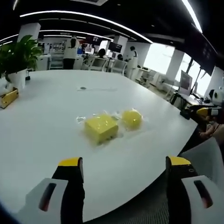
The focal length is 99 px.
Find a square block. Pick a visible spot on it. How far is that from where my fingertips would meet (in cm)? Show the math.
Where the fingertips would meet: at (122, 150), depth ≈ 12.4 cm
Square block: at (100, 128), depth ≈ 27.6 cm
Ahead = object depth - fingertip depth = 27.6 - 12.4 = 15.2 cm
Right of the fingertips ≈ -6.6 cm
Down from the fingertips ≈ -0.3 cm
Total distance = sqrt(ahead^2 + right^2 + down^2) = sqrt(15.2^2 + (-6.6)^2 + (-0.3)^2) = 16.6 cm
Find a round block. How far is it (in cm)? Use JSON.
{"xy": [131, 119], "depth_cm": 37.4}
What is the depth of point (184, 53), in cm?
367.5
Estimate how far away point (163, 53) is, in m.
4.424
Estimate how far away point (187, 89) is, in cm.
95.5
